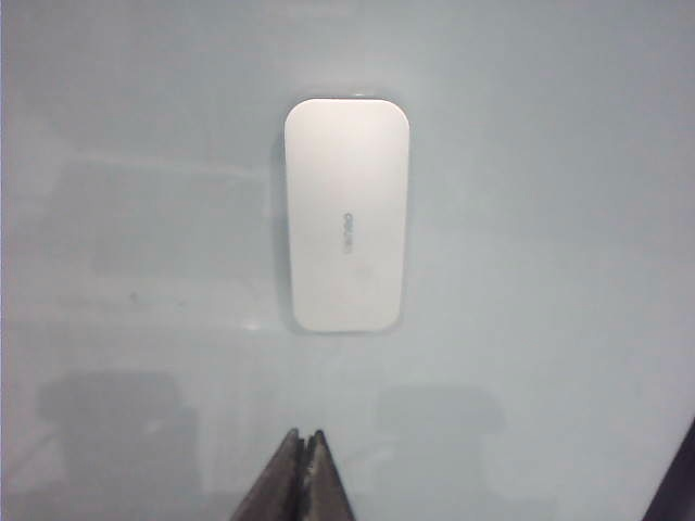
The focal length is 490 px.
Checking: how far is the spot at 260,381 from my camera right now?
32.7 centimeters
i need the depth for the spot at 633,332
32.9 centimeters
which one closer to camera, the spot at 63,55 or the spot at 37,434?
The spot at 63,55
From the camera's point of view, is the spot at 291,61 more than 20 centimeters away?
Yes
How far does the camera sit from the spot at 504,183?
28.0 centimeters
